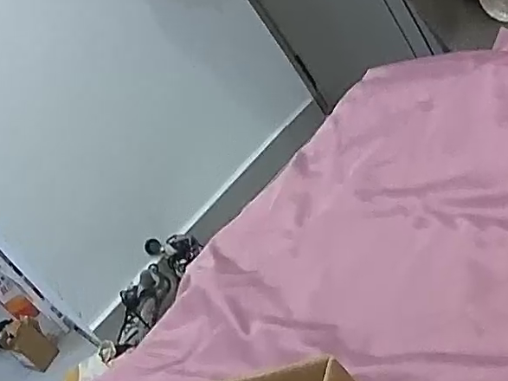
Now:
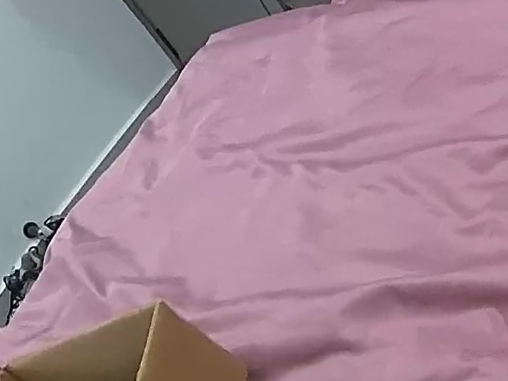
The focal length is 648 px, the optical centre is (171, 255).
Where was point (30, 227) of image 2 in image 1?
[152, 244]
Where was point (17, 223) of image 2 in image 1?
[140, 240]
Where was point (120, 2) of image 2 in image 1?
[261, 25]
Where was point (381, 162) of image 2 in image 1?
out of view
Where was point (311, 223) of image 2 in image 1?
[478, 284]
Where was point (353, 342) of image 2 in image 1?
out of view
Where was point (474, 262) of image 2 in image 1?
out of view
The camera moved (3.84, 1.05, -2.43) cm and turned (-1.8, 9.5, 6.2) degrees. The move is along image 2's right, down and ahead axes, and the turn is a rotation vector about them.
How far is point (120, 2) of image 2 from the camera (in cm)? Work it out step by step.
In image 1: (261, 25)
Lens distortion: too large to triangulate
Depth ≈ 171.1 cm
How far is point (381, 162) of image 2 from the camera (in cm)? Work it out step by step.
In image 1: out of view, so can't triangulate
Depth ≈ 44.7 cm
